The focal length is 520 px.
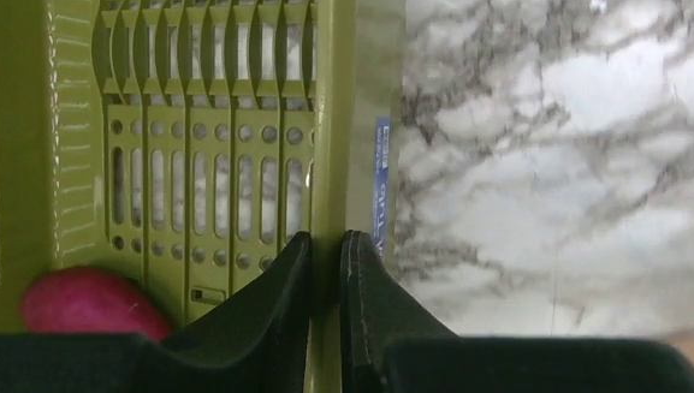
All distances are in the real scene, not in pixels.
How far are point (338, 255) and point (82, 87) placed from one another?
0.250 meters

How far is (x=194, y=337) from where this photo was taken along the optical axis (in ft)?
0.252

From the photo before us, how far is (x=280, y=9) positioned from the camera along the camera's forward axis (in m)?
0.253

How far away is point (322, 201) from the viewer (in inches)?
5.47

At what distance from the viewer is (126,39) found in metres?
0.295

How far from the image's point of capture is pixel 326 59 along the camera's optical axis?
0.440ft

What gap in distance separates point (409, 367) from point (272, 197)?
236 millimetres

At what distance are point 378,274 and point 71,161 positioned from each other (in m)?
0.283

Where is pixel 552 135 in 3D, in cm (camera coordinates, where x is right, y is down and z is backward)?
(10.8, -3.2, -27.0)

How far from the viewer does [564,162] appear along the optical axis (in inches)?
10.62

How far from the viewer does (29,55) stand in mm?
313

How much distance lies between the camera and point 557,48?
10.37 inches

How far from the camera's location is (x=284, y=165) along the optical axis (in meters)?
0.262

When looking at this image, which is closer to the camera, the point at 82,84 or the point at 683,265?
the point at 683,265

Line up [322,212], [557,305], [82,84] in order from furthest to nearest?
[82,84] > [557,305] > [322,212]

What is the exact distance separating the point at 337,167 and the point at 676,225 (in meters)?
0.207

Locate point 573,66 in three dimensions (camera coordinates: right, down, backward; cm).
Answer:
(11.6, -6.7, -26.2)

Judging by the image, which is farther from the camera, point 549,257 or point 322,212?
point 549,257

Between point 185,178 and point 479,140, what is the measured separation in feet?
0.531

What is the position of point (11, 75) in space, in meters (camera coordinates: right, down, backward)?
(-0.199, -0.072, -0.307)

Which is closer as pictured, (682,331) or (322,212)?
(322,212)

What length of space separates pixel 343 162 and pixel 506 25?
0.176 m

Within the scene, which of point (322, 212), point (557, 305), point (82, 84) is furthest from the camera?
point (82, 84)
